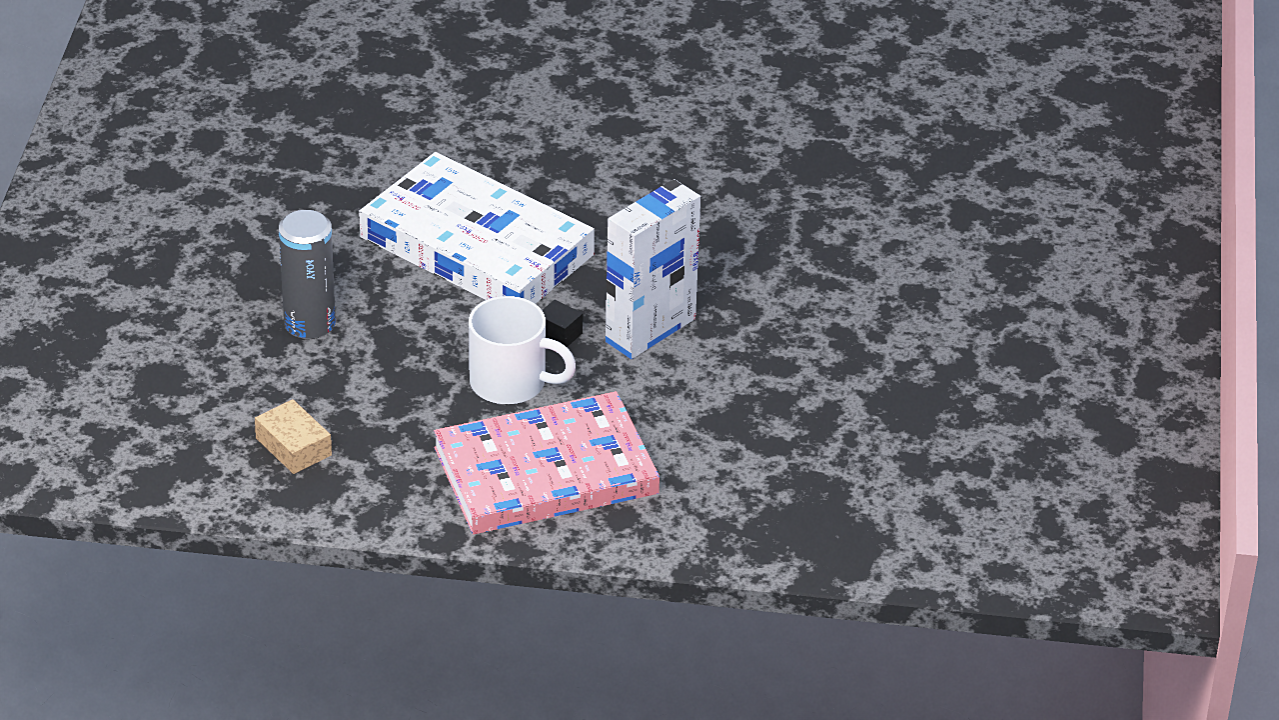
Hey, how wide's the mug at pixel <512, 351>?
10 cm
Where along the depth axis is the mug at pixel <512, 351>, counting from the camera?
360 cm
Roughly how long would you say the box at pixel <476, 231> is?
22 cm
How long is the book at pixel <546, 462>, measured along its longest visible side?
20 cm
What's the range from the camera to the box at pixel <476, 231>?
380 cm
